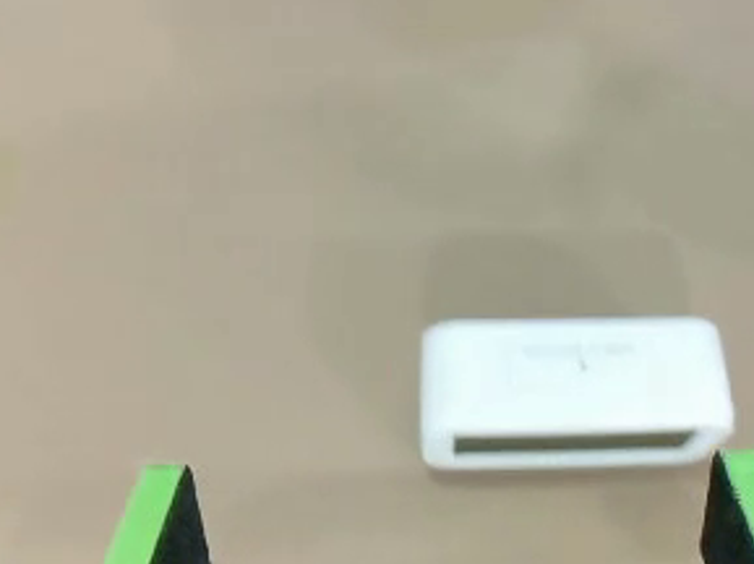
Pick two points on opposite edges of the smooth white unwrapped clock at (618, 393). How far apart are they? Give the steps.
Physical size ≈ 13.2 cm
Opposite edges: (420, 396), (728, 392)
Size in the image = √((728 − 420)² + (396 − 392)²) = 308 px
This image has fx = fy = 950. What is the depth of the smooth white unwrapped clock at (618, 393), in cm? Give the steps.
Depth = focal length × physical size ÷ size in the image = 950 × 13.2 ÷ 308 = 40.7 cm
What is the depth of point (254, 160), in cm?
51.7
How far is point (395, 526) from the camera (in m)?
0.43
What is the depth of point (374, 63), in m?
0.55
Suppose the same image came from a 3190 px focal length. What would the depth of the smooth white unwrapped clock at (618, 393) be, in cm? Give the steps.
Depth = focal length × physical size ÷ size in the image = 3190 × 13.2 ÷ 308 = 136.7 cm
